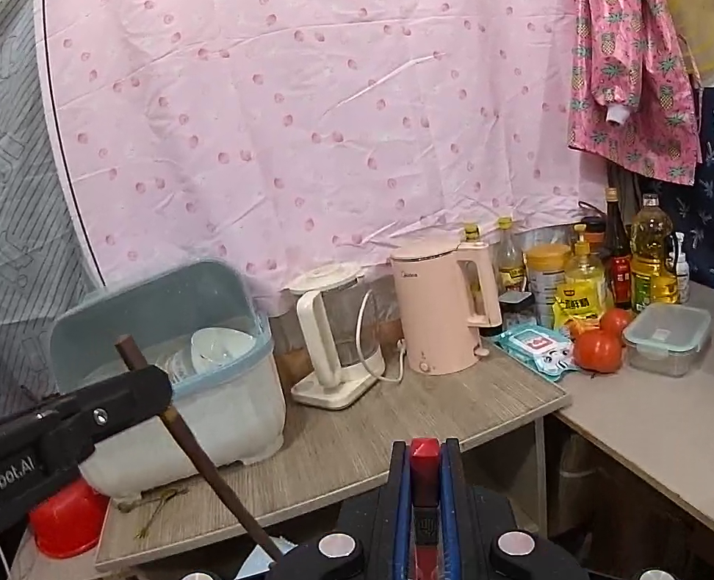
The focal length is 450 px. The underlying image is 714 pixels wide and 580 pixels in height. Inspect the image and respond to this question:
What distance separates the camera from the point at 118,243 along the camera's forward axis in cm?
79.9

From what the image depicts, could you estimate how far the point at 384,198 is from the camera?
0.913 m

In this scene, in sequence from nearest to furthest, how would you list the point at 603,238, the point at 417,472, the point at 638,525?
1. the point at 417,472
2. the point at 638,525
3. the point at 603,238

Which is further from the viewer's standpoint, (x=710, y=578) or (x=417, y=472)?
(x=710, y=578)

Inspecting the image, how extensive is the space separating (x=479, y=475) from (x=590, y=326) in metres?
0.480

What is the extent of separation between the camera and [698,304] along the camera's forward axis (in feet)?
2.818

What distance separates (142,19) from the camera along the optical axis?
0.687m

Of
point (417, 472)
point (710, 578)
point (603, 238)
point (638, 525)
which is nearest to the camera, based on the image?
point (417, 472)

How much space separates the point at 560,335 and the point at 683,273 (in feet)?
1.279

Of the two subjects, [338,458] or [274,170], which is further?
[274,170]

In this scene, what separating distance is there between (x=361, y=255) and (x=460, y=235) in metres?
0.221

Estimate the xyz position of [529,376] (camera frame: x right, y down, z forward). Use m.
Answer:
(0.297, 0.148, 0.740)

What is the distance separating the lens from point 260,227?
83.9cm

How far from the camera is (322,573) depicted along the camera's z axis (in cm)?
6.5

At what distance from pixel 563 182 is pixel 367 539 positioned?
1118 millimetres

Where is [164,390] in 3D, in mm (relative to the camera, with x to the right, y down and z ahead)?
(-75, 36, 162)

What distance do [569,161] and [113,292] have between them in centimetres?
102.4

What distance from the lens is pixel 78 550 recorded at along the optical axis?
2.107 feet

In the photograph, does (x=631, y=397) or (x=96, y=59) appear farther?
(x=96, y=59)

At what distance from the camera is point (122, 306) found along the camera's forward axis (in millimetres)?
725

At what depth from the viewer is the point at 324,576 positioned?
65 millimetres

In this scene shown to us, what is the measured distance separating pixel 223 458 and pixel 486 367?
49.2 centimetres

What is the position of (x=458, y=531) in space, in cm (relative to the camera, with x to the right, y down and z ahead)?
(1.8, 4.6, 7.7)
